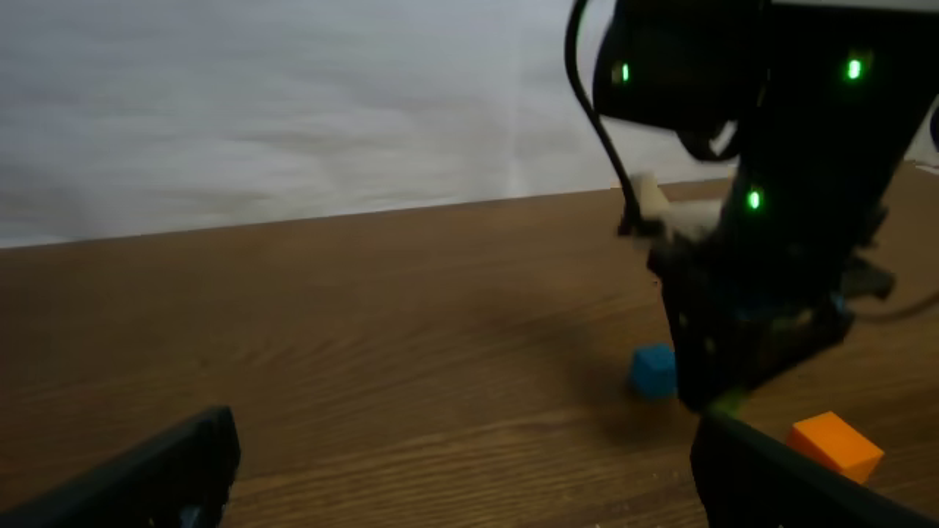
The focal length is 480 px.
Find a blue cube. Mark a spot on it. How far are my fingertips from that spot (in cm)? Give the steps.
Where the fingertips would meet: at (461, 440), depth ≈ 9.7 cm
Blue cube: at (653, 380), depth ≈ 34.4 cm
Forward = object depth − fingertip depth = 34.4 − 9.7 = 24.7 cm
Right of the fingertips ≈ 14.0 cm
Down from the fingertips ≈ 4.8 cm
Total distance = √(forward² + right² + down²) = √(24.7² + 14.0² + 4.8²) = 28.8 cm
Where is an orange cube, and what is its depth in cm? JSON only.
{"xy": [823, 439], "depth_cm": 23.7}
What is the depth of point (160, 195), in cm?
56.6
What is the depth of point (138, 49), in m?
0.490
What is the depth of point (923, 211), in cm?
66.2
